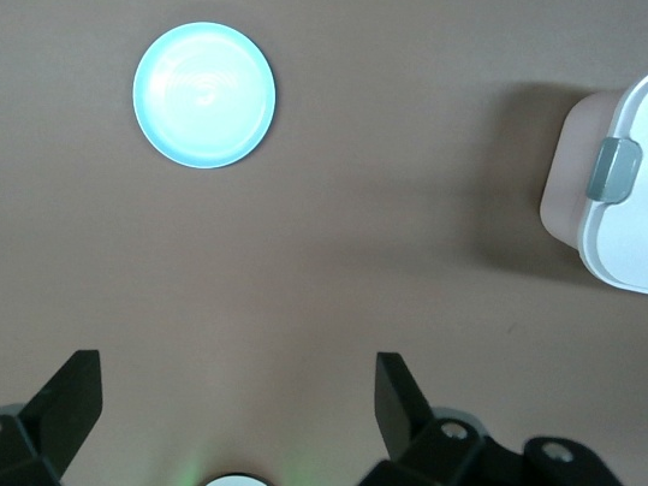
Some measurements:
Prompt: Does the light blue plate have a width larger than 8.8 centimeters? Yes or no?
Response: yes

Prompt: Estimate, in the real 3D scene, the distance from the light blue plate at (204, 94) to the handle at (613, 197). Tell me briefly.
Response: Roughly 47.7 centimeters.

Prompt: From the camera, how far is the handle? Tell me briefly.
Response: Roughly 47.0 centimeters.

